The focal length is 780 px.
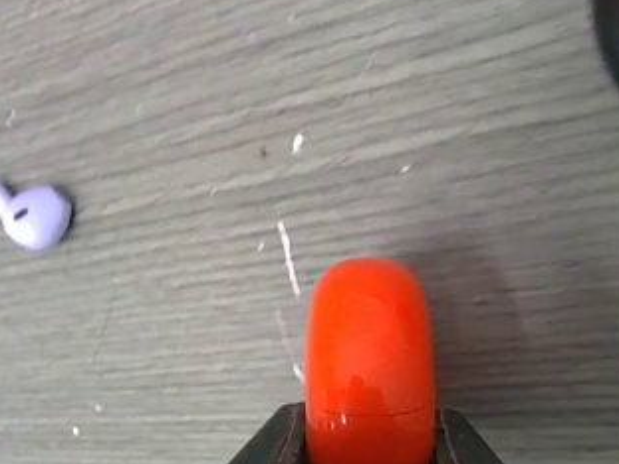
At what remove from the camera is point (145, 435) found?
19.7 centimetres

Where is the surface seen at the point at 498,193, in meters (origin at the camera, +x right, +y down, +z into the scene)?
(0.035, -0.007, 0.145)

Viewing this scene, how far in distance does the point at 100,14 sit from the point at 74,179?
41mm

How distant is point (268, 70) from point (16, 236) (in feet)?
0.269

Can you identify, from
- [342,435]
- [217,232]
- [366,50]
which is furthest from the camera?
[217,232]

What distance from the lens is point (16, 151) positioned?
0.221 meters

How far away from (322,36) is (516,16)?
0.137ft

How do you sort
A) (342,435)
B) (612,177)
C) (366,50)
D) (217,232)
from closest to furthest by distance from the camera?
(342,435) → (612,177) → (366,50) → (217,232)

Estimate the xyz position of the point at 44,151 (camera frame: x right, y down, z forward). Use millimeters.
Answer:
(-69, -20, 215)

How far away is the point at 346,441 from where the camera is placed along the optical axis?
0.112 m

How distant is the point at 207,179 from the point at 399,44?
0.181 ft

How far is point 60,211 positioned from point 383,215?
90mm

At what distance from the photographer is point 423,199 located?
154mm

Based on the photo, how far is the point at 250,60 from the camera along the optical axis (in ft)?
0.581

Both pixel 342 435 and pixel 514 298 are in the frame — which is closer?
pixel 342 435

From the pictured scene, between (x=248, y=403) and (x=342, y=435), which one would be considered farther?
(x=248, y=403)

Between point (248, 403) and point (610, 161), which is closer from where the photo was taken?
point (610, 161)

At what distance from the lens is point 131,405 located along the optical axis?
199 millimetres

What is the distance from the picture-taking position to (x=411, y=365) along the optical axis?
0.115m

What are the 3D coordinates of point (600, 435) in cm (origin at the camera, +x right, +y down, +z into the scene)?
(5.3, 3.7, 13.4)

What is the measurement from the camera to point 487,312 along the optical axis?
0.481 feet

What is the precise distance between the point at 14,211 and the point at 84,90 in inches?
1.39

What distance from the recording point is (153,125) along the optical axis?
0.193 metres
